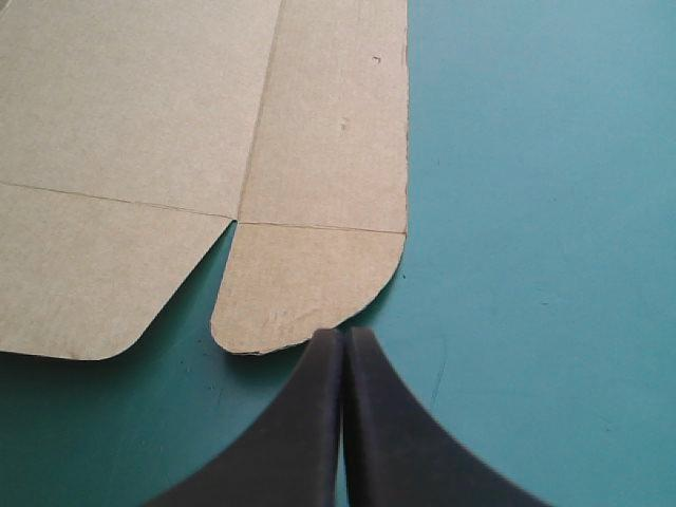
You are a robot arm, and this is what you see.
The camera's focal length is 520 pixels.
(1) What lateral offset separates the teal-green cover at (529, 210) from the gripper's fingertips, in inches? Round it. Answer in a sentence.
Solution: Relative to the jaws, the side-to-side position of the teal-green cover at (529, 210) is 4in right.
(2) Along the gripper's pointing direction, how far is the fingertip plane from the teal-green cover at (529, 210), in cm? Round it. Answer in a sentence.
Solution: In the pointing direction, the distance still to close between the jaws and the teal-green cover at (529, 210) is 17cm.
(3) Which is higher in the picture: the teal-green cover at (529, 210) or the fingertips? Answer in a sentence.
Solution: In the picture, the teal-green cover at (529, 210) appears higher than the fingertips.
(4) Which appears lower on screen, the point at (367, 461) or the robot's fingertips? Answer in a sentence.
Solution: In the picture, the point at (367, 461) appears lower than the robot's fingertips.
